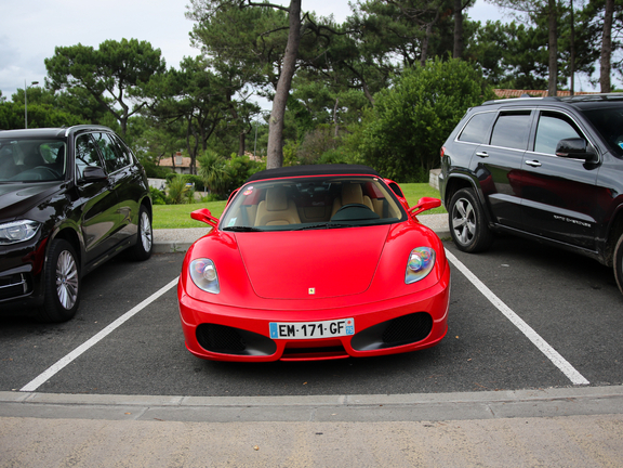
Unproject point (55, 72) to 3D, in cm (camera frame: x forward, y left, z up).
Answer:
(4518, 2164, 1368)

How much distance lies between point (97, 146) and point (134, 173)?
90 centimetres

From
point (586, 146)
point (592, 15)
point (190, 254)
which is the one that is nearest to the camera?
point (190, 254)

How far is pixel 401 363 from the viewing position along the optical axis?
12.3 ft

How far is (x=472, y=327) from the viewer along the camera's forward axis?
4.41 m

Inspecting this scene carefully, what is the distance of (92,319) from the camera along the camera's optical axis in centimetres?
501

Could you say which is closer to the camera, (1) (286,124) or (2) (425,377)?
(2) (425,377)

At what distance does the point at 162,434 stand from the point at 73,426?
0.56m

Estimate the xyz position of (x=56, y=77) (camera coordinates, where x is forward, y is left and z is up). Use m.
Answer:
(45.53, 21.71, 13.32)

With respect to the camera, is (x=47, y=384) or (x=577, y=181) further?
(x=577, y=181)

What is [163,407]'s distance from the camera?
321 centimetres

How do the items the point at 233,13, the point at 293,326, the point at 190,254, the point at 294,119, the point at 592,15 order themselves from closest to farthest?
the point at 293,326 → the point at 190,254 → the point at 233,13 → the point at 592,15 → the point at 294,119

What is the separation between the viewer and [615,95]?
5.56 metres

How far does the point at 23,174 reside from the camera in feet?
17.7

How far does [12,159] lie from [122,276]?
1.83m

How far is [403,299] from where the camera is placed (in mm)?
3443

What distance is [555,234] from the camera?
5.39 meters

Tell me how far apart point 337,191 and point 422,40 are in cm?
3136

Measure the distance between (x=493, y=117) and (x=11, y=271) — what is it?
18.0ft

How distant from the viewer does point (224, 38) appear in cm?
3366

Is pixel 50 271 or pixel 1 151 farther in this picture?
pixel 1 151

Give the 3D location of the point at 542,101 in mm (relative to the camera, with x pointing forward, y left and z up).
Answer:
(5922, -2547, 1461)

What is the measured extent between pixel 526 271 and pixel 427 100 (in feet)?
53.3
